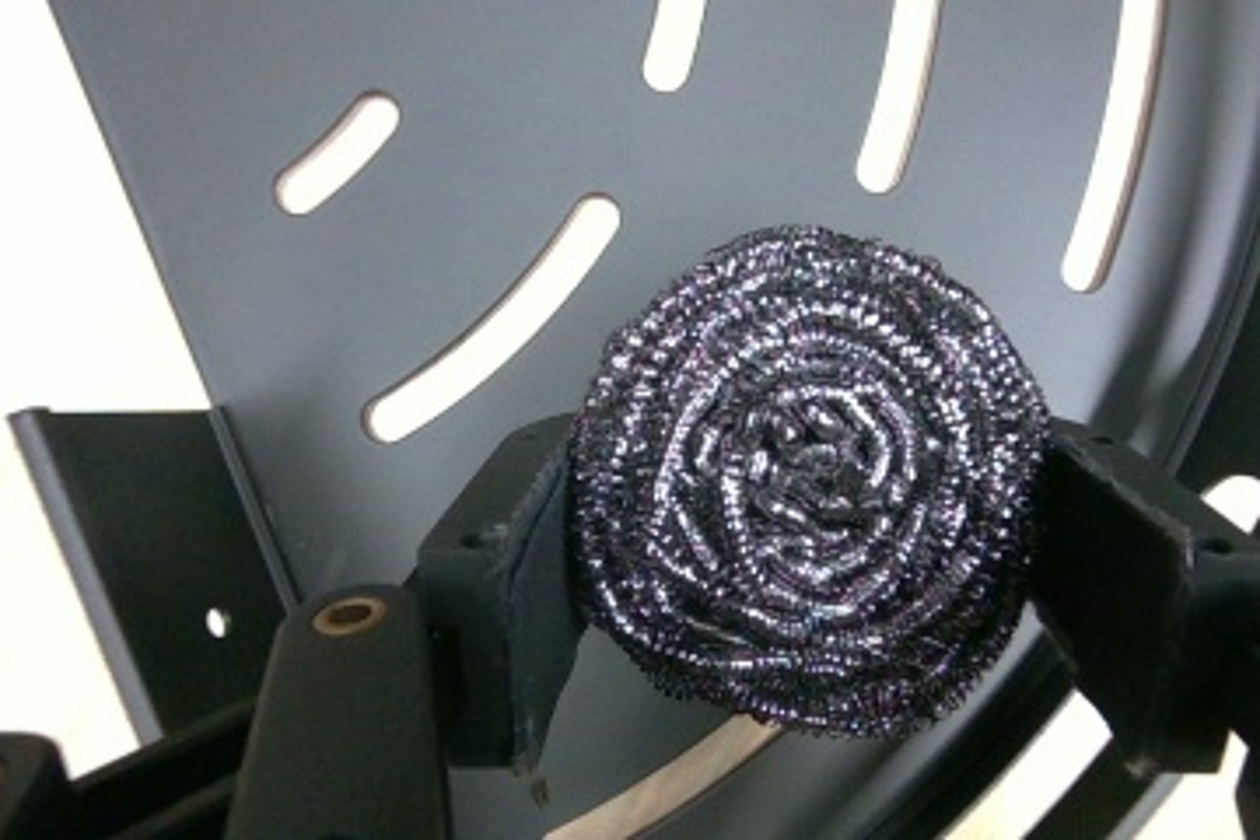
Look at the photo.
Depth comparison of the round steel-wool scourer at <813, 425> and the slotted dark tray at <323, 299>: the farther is the slotted dark tray.
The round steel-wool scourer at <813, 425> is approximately 53 mm in width.
